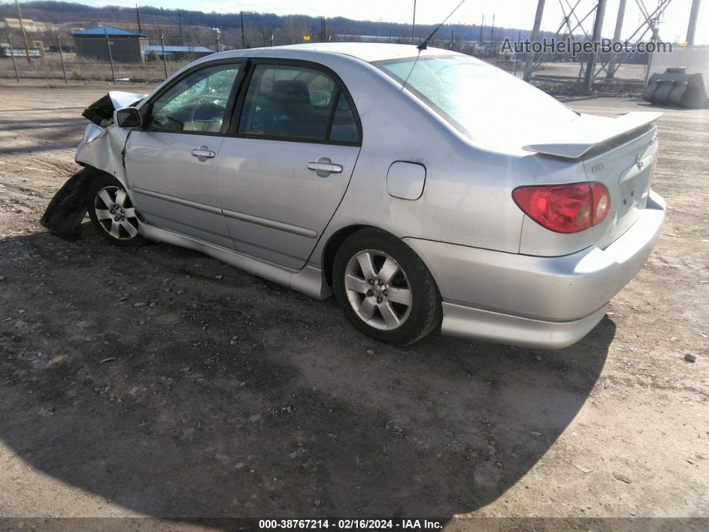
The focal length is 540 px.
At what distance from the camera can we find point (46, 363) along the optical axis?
10.4ft

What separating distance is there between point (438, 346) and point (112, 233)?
3.17 metres

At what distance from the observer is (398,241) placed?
3002mm

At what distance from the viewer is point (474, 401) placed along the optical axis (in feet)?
9.53

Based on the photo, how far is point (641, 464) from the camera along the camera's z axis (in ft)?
8.09

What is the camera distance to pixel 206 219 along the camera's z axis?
4.03 m

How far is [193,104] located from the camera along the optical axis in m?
4.08

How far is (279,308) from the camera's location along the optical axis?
153 inches

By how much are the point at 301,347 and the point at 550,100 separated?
2389 millimetres

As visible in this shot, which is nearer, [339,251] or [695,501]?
[695,501]

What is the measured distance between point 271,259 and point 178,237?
1.04 m

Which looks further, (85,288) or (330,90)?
(85,288)

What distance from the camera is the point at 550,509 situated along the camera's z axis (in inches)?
88.2

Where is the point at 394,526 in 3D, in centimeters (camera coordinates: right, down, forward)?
(16, 105, 216)

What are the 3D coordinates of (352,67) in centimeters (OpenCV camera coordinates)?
(-1, -118, 319)

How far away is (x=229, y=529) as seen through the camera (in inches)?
84.4

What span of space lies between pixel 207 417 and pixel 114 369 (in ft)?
2.49

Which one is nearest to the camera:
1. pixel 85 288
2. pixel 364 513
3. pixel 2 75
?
pixel 364 513

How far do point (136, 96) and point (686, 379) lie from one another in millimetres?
5090

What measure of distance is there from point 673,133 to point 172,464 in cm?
1276

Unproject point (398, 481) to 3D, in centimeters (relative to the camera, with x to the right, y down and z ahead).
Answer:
(20, 95, 237)

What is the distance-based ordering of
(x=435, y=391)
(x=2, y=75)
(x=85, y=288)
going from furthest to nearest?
(x=2, y=75)
(x=85, y=288)
(x=435, y=391)
